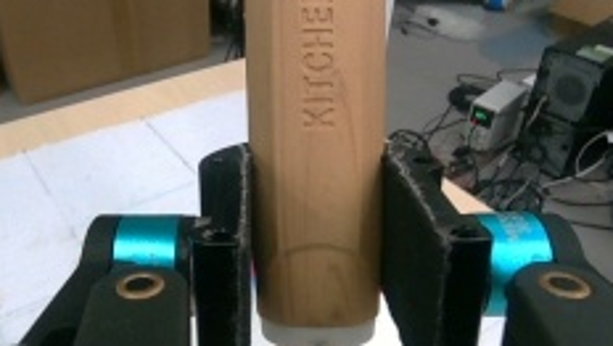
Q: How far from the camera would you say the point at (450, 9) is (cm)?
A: Close to 286.0 cm.
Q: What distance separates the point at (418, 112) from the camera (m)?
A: Depth: 2.042 m.
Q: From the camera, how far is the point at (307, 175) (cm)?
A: Looks like 9.5 cm.
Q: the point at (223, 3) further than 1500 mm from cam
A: yes
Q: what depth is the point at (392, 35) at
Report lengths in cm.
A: Depth: 257.3 cm.
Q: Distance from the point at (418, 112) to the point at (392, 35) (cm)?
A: I get 66.2 cm.
